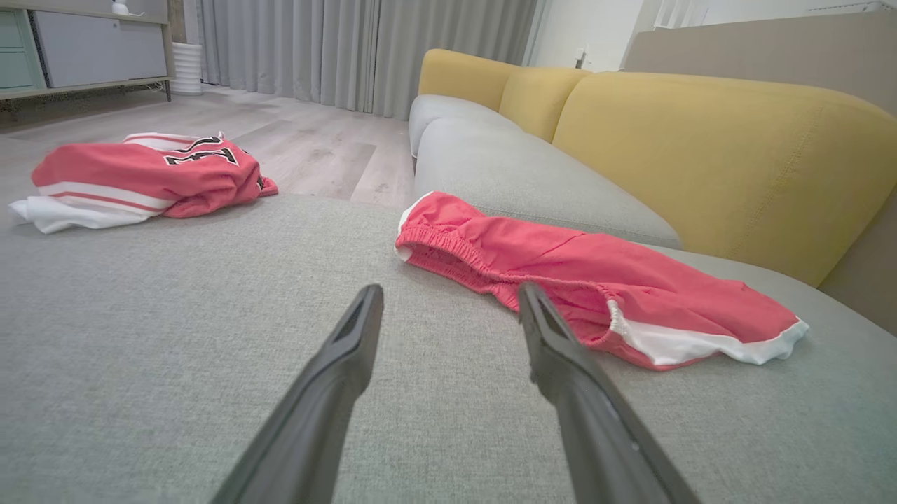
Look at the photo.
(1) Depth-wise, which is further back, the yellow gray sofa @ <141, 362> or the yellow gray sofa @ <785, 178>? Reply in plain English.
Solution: The more distant is the yellow gray sofa @ <785, 178>.
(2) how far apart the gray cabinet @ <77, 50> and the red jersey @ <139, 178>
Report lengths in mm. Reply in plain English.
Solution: They're about 2246 mm apart.
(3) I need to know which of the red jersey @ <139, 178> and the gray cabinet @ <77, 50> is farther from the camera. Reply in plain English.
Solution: The gray cabinet, by depth.
